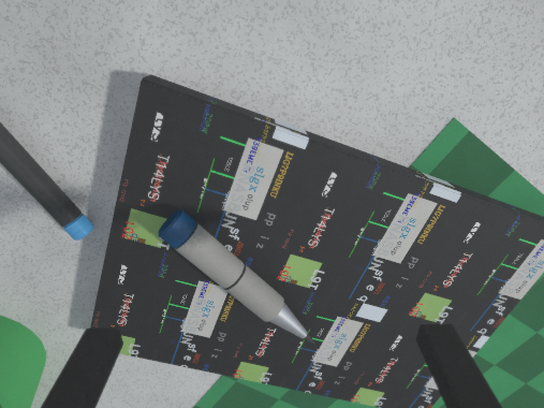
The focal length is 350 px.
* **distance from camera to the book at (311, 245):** 16.8cm
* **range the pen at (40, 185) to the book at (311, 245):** 12.4cm
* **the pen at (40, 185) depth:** 15.3cm
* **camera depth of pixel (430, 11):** 14.1cm
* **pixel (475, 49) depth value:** 14.8cm
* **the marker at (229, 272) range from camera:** 15.5cm
